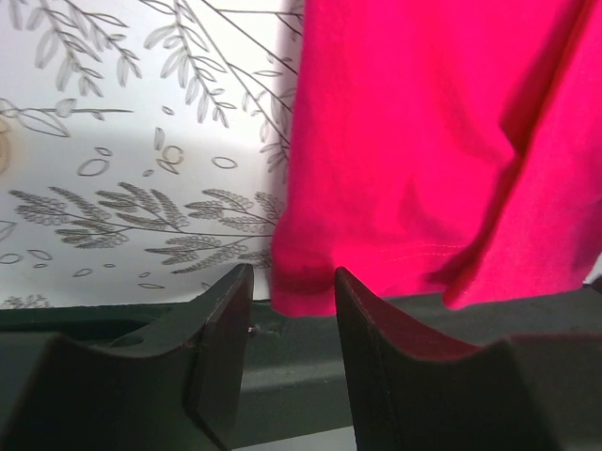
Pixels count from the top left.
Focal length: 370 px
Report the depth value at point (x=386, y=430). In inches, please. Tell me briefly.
Its depth is about 2.7 inches.
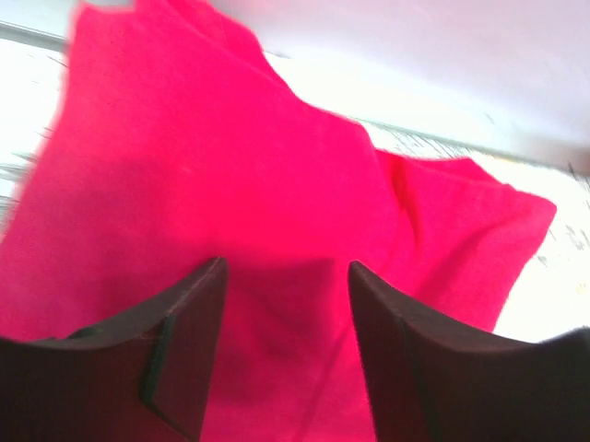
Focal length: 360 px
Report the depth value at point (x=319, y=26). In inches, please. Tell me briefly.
Its depth is about 6.7 inches.
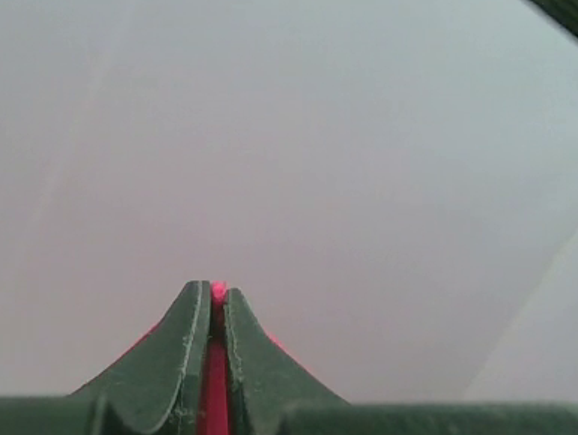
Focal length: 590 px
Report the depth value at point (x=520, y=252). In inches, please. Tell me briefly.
Its depth is about 40.7 inches.
